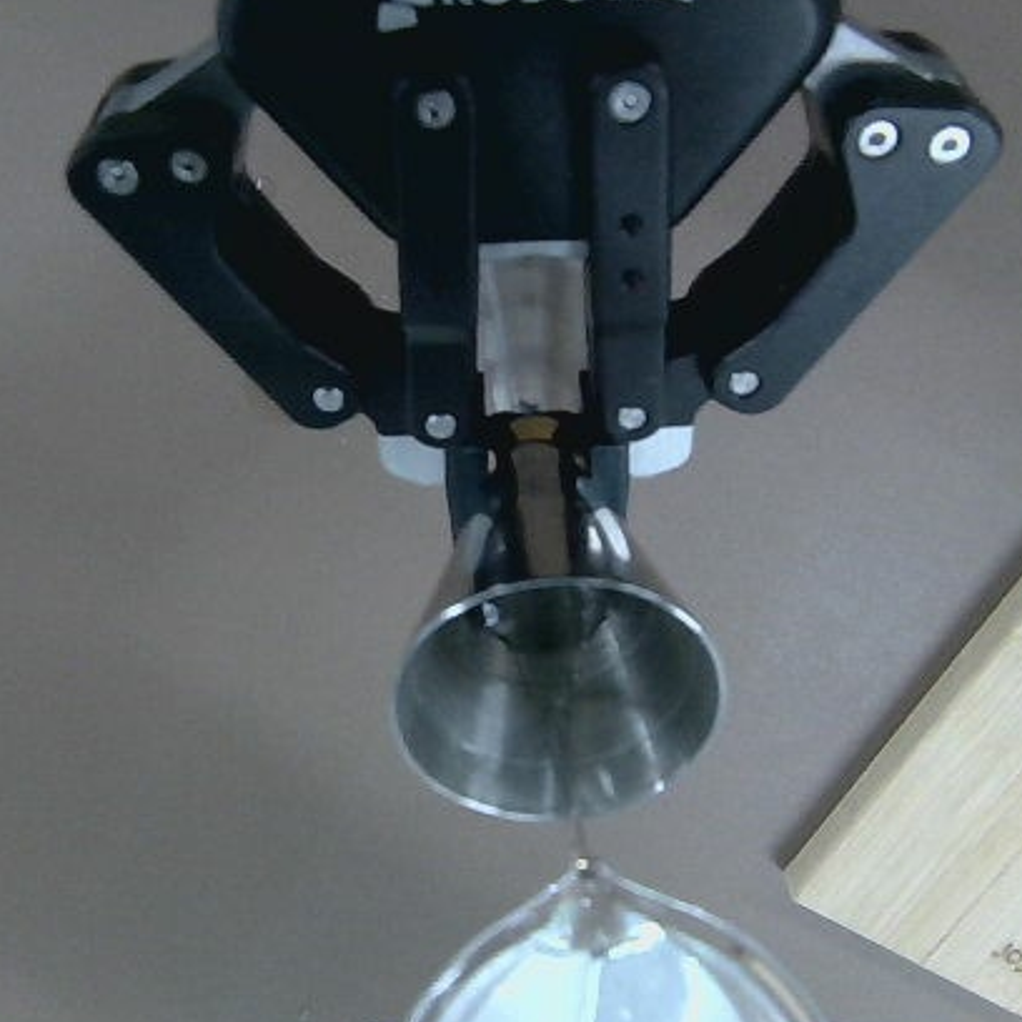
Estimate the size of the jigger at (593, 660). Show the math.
Physical size ≈ 4.5 cm
Edges: (433, 592), (717, 712)
Size in pixels = √((717 − 433)² + (712 − 592)²) = 308 px
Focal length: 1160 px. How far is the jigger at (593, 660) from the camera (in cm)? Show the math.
Depth = focal length × physical size / size in pixels = 1160 × 4.5 / 308 = 16.9 cm
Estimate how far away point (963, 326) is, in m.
0.40
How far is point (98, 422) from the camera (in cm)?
41.3
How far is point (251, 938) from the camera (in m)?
0.49
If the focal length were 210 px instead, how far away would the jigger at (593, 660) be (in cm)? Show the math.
Depth = focal length × physical size / size in pixels = 210 × 4.5 / 308 = 3.1 cm
